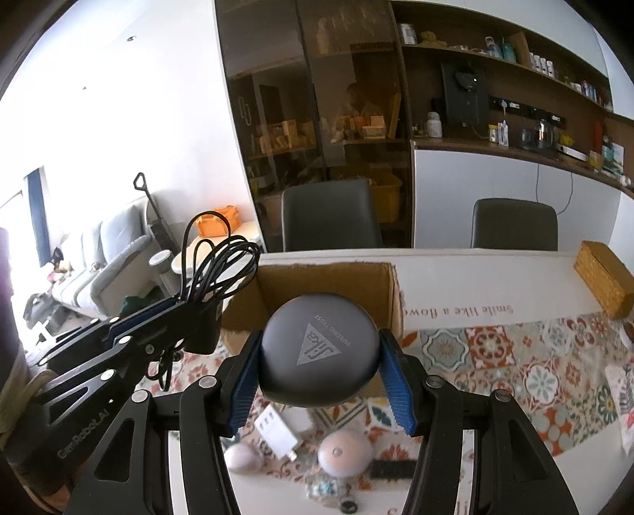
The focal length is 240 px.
[request] What depth would a depth sensor at the camera report for the white table at (495,277), in centimetres? Tell me briefly.
[reply] The camera is separated from the white table at (495,277) by 50.5 cm.
[request] How far off is the surface at (384,418) from whoever took this picture, in centimetres? Tell me briefly.
[reply] Seen from the camera, the surface at (384,418) lies at a depth of 30.6 cm.
[request] Say whether the tile-patterned mat at (515,357) is located less than 20 cm from the camera that shot this. Answer yes or no.
[reply] no
[request] What distance separates the white table at (495,277) from the tile-patterned mat at (515,357), in centimetres? Tell me briefly.
[reply] Between the white table at (495,277) and the tile-patterned mat at (515,357), the distance is 24.6 cm.
[request] please estimate depth for the pinkish dome at (343,456)
Measure in centimetres. Tell me briefly.
[reply] The distance from the camera to the pinkish dome at (343,456) is 24.2 cm.
[request] How far off is the surface at (424,310) from whoever took this picture, in centimetres? Tell me briefly.
[reply] The surface at (424,310) appears at a camera distance of 46.9 cm.
[request] Could you work out the distance between the surface at (369,268) and the pinkish dome at (343,456), in centimetres? Tell me briefly.
[reply] Straight-line distance, the surface at (369,268) to the pinkish dome at (343,456): 26.8 cm.
